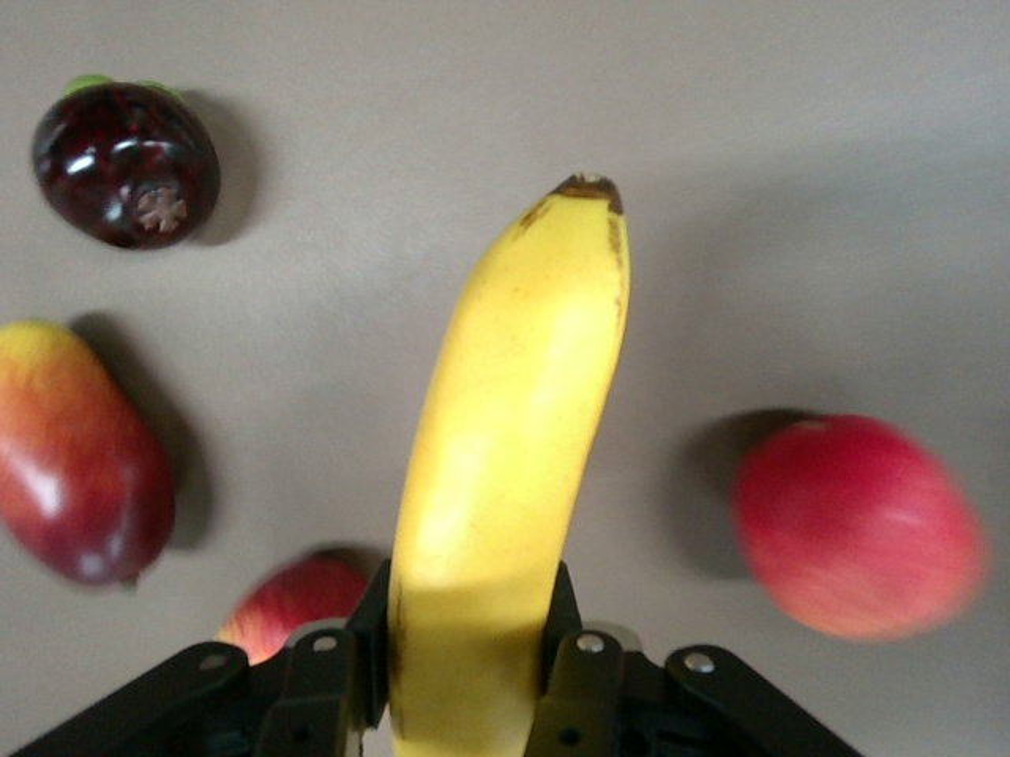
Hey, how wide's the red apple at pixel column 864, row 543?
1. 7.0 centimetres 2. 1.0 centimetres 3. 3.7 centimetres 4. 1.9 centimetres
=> 1
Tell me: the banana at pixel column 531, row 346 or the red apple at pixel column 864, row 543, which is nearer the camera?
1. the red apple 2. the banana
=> 2
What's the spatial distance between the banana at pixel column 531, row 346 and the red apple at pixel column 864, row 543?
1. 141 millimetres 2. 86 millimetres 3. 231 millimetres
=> 1
